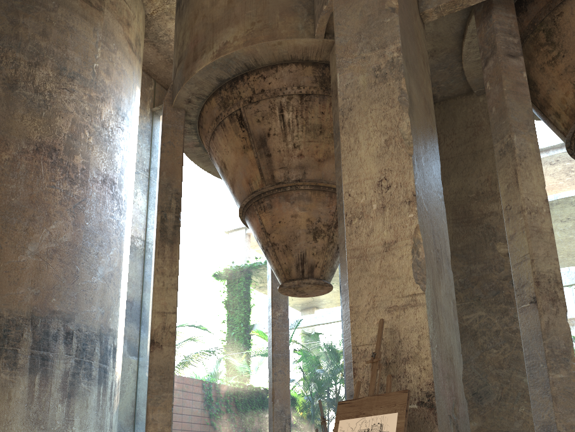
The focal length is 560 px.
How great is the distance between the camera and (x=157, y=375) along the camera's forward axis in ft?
22.9

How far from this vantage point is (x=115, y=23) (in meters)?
12.2

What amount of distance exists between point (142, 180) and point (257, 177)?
740cm

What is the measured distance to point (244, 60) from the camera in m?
7.87

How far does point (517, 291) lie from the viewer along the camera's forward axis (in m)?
5.35

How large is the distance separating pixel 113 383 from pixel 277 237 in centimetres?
451

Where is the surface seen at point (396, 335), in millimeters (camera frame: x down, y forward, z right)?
(902, 4131, 828)

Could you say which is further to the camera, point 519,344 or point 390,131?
point 519,344

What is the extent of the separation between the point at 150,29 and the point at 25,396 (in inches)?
383

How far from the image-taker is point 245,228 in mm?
46890

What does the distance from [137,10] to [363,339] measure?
37.5 feet

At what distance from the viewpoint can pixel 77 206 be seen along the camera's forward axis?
997 centimetres

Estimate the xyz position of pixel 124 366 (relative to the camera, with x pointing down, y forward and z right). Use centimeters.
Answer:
(343, 1247, -374)

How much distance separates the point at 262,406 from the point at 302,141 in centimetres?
3358

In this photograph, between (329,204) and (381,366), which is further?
(329,204)

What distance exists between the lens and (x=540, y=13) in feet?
22.2

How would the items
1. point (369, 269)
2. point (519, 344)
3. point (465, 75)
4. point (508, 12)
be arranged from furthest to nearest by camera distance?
1. point (465, 75)
2. point (519, 344)
3. point (508, 12)
4. point (369, 269)

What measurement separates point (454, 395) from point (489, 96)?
3473mm

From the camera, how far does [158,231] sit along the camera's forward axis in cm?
783

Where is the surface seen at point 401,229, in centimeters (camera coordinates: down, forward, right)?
(11, 445, 91)

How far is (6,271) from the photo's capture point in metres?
8.67

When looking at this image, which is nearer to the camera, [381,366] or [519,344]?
[381,366]

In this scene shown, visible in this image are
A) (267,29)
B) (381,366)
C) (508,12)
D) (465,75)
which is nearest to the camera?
(381,366)
